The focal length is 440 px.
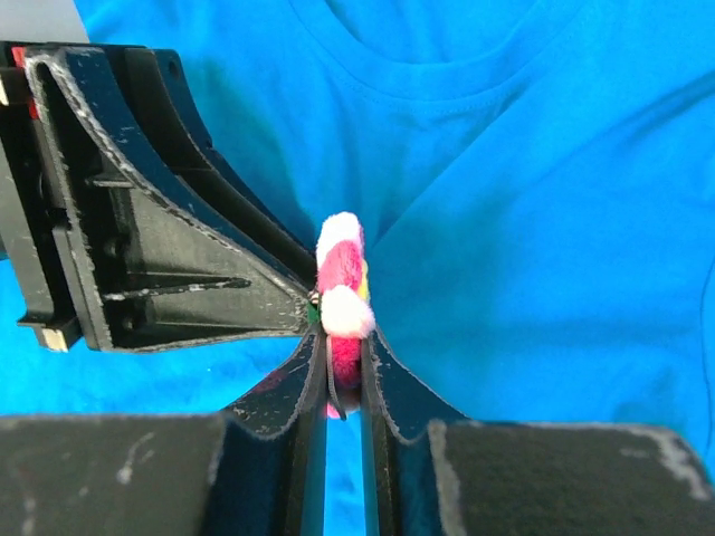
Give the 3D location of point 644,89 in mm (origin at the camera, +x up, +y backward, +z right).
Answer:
(72, -170, 113)

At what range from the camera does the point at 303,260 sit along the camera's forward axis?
0.578ft

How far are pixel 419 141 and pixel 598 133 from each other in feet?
0.239

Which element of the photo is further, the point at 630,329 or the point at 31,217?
the point at 630,329

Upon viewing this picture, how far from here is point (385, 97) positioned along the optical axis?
0.202 meters

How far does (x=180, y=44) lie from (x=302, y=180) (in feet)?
0.350

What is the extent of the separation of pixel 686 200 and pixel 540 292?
63 mm

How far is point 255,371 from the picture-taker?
8.53 inches

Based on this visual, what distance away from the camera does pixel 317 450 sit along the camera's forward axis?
0.293 feet

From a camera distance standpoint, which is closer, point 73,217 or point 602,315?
point 73,217

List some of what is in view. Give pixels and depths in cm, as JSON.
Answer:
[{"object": "brooch", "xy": [341, 262], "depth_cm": 12.7}]

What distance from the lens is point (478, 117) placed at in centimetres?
19.0

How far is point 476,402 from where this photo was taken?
18.5 centimetres

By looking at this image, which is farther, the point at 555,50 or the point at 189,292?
the point at 555,50

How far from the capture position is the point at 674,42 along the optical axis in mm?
167

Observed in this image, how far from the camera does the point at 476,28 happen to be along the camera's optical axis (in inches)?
7.51

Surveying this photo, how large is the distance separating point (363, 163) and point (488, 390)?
115 mm

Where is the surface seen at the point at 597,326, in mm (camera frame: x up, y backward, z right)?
(-22, -171, 95)
